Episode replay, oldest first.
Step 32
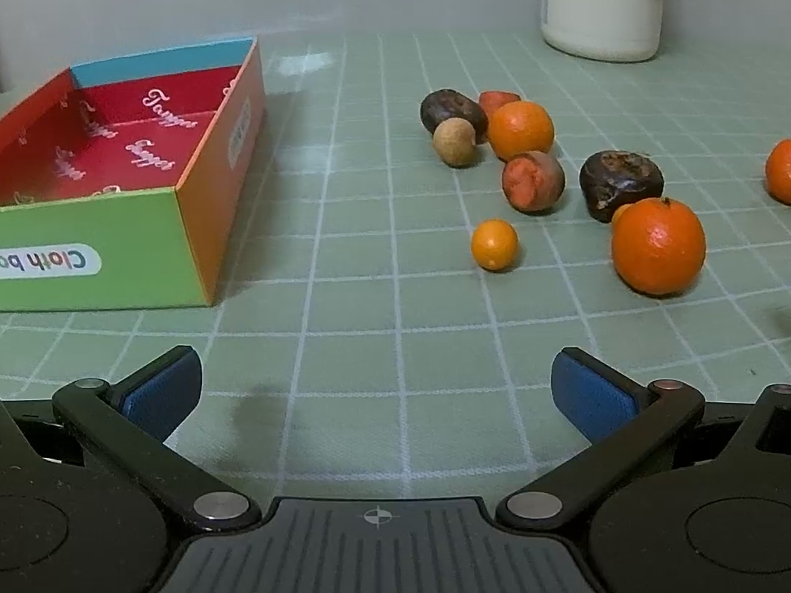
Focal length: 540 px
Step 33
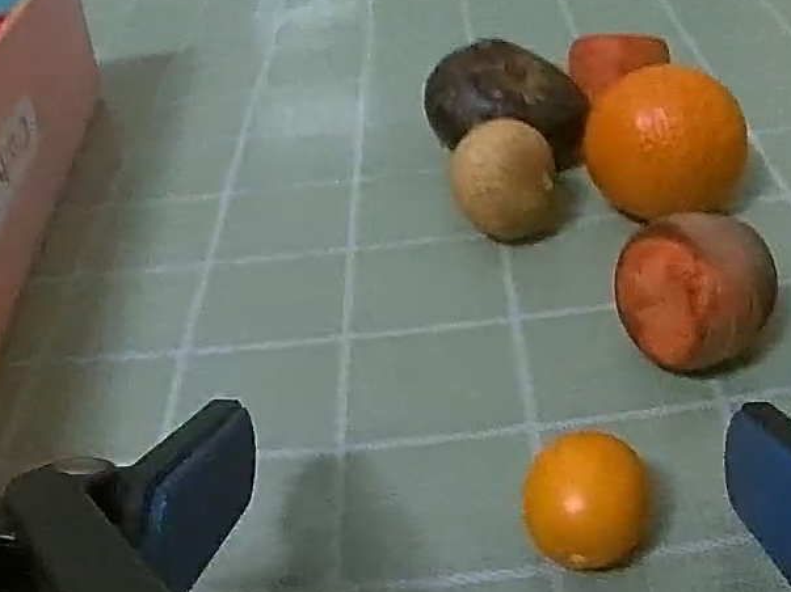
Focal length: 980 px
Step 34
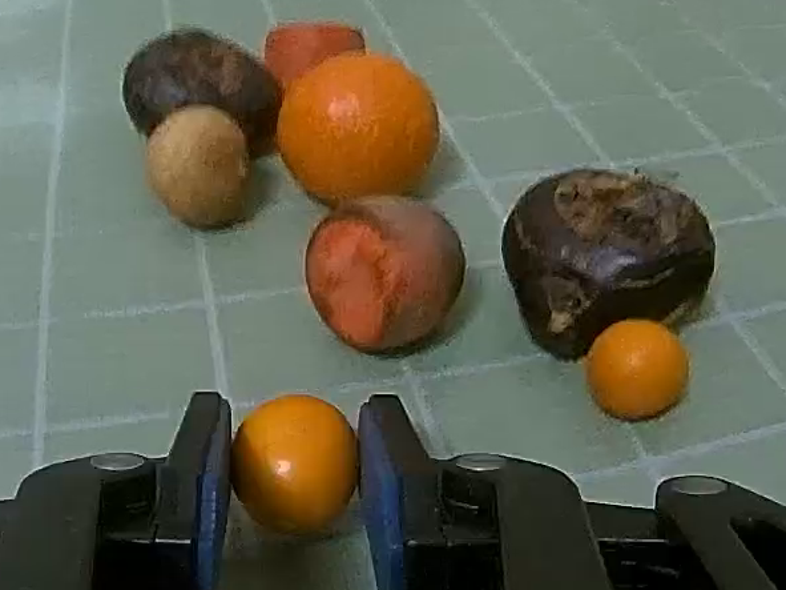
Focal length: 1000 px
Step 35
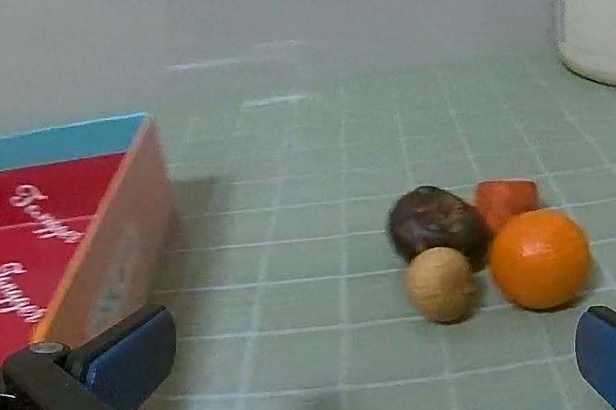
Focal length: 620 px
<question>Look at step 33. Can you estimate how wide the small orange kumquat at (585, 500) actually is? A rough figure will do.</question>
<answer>About 2 centimeters.</answer>
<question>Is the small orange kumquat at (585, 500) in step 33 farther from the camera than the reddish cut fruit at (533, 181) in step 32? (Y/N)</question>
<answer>N.</answer>
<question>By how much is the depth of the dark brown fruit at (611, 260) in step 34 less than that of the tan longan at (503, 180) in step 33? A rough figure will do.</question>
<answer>4 centimeters.</answer>
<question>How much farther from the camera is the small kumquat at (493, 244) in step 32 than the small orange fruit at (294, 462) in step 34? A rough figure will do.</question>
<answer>8 centimeters.</answer>
